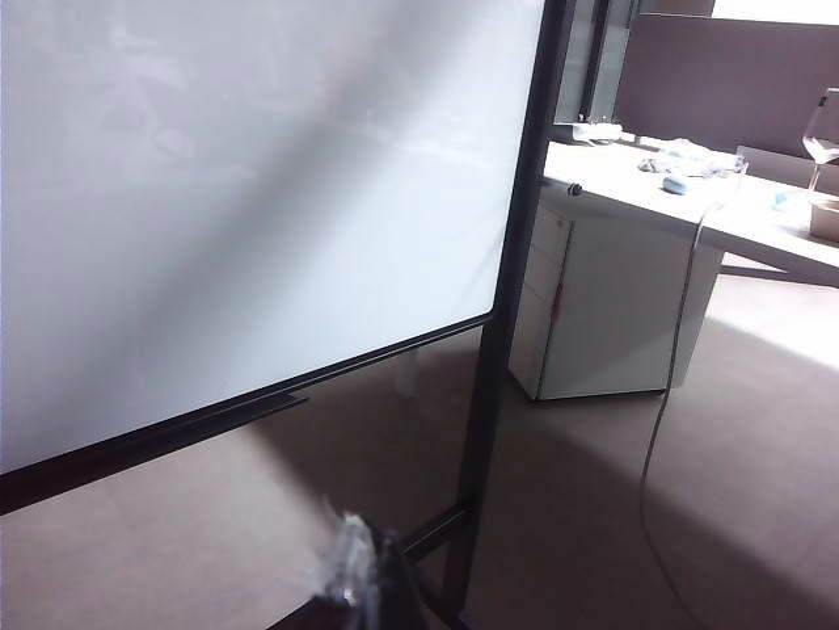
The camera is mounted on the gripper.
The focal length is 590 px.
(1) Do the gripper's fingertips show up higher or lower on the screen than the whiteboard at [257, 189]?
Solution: Lower.
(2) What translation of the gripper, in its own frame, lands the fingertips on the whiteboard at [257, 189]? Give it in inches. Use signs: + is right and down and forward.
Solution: (-5.2, 2.5, 15.8)
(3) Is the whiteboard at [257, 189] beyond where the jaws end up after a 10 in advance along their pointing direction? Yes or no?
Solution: Yes.
